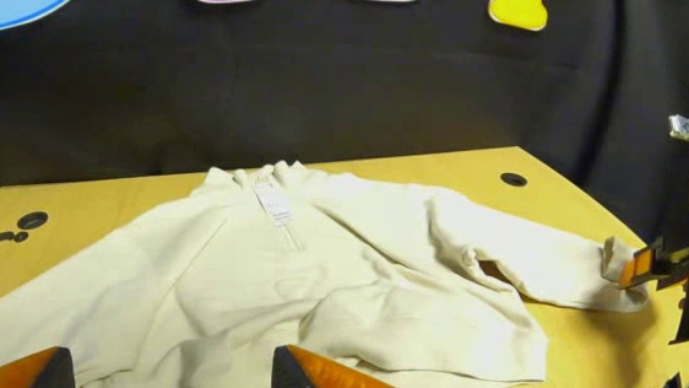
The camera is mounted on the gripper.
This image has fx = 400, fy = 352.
Query: Which one is more distant from the lens: the spot at pixel [228, 308] or the spot at pixel [269, 356]?
Result: spot at pixel [228, 308]
Query: Can you estimate how far the spot at pixel [503, 154] is from the spot at pixel [269, 356], in metres? Round it.
Result: 0.69
Query: What's the distance to the spot at pixel [146, 125] from the camera position, in metres? Round it.
Result: 0.53
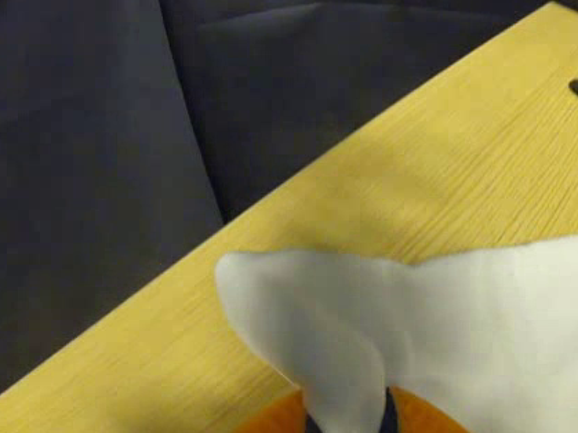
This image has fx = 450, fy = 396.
Query: Which one is more distant from the lens: the spot at pixel [87, 14] or the spot at pixel [280, 237]?
Result: spot at pixel [87, 14]
Query: Can you estimate how far the spot at pixel [516, 257] is from the spot at pixel [436, 237], in metres? Round it.
Result: 0.04
Query: What's the distance to the spot at pixel [516, 257] from the camera position, in metres? Round it.
Result: 0.20
